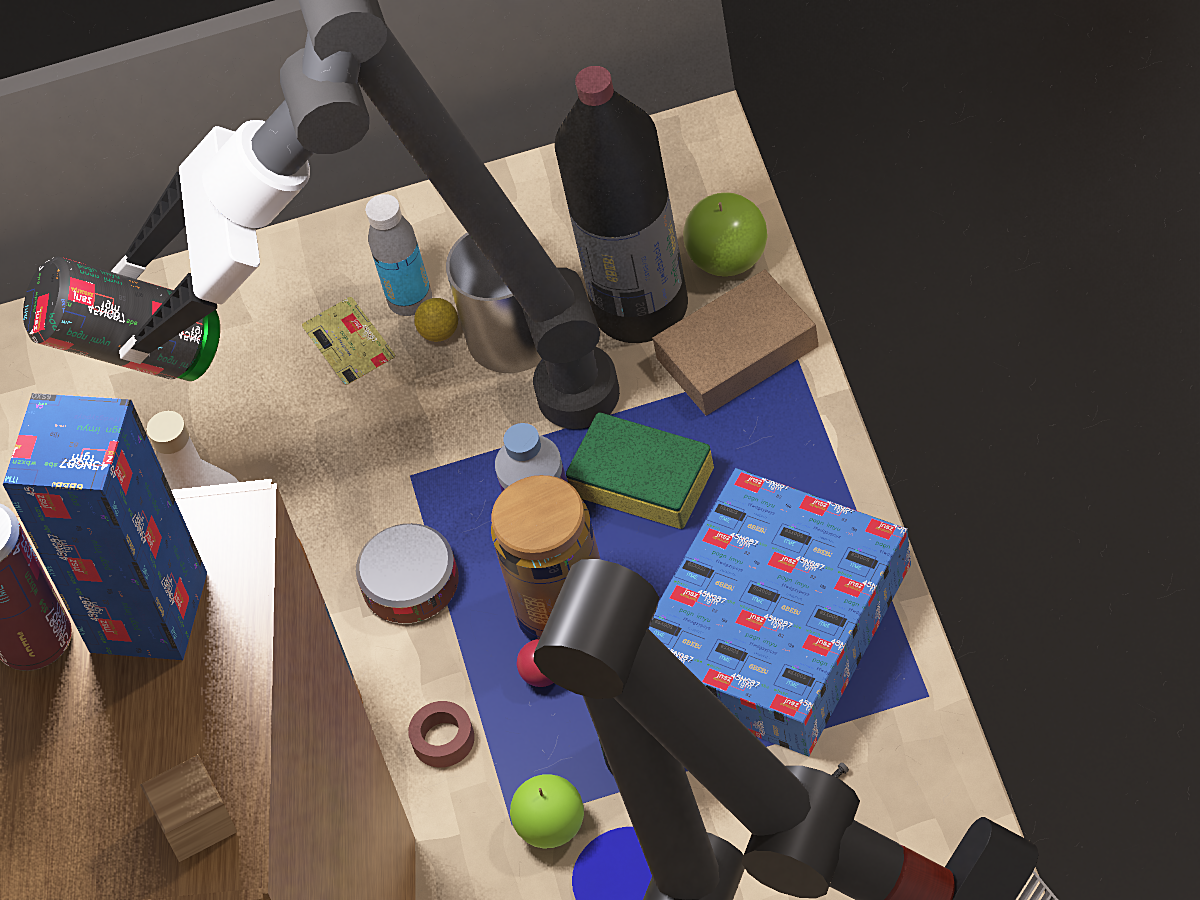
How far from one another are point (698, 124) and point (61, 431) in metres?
1.152

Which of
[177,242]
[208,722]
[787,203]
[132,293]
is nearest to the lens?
[208,722]

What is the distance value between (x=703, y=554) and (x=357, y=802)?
0.437 m

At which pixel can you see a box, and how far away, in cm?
(735, 342), 285.5 cm

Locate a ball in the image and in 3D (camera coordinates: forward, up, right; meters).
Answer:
[436, 319], at (2.913, 0.117, -0.147)

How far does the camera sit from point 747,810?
7.195ft

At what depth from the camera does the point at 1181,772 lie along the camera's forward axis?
139.70 inches

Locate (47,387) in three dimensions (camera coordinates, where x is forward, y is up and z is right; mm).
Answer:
(2975, 57, -507)

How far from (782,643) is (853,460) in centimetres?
23.1

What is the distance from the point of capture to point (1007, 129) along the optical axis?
4.089 meters

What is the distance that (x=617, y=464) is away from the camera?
2.798 meters

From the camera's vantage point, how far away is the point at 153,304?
102.97 inches

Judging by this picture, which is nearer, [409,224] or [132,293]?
[132,293]

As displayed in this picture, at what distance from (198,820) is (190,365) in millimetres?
679

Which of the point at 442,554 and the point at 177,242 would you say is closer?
the point at 442,554

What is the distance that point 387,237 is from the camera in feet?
9.442

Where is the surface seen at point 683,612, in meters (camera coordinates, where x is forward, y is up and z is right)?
(2.677, -0.134, 0.069)

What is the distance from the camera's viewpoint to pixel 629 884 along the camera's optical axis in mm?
2603

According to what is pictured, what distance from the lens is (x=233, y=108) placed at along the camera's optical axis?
118.33 inches
